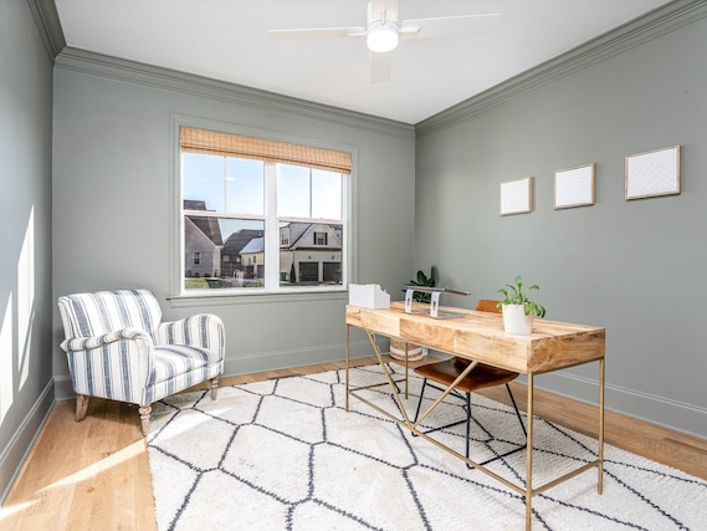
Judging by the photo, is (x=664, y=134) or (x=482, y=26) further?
(x=664, y=134)

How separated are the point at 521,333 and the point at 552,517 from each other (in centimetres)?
78

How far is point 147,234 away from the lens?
3411mm

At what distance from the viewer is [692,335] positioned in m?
2.62

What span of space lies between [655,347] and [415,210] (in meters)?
2.78

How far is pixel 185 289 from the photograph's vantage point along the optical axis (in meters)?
3.68

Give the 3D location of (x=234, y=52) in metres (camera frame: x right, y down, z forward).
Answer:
(-0.94, -1.68, 3.17)

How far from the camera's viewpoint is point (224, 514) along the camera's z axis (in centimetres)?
172

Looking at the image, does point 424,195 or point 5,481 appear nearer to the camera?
point 5,481

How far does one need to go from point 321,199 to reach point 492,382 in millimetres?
2820

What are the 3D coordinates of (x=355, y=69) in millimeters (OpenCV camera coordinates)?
(18, -1671, 3441)

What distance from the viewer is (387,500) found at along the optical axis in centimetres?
183

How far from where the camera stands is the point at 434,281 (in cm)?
460

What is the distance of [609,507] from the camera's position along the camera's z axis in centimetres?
179

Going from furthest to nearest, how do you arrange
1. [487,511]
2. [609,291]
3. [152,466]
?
[609,291] > [152,466] > [487,511]

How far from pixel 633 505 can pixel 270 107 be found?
13.0 feet

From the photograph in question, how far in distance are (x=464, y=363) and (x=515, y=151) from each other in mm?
2181

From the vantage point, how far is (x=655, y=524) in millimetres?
1682

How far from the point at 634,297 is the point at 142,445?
338cm

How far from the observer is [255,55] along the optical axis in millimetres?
3210

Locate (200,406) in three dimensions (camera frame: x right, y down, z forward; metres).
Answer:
(-1.14, 1.05, 2.98)

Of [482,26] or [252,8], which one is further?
[252,8]

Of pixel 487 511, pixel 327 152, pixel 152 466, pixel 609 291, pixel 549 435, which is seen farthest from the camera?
pixel 327 152
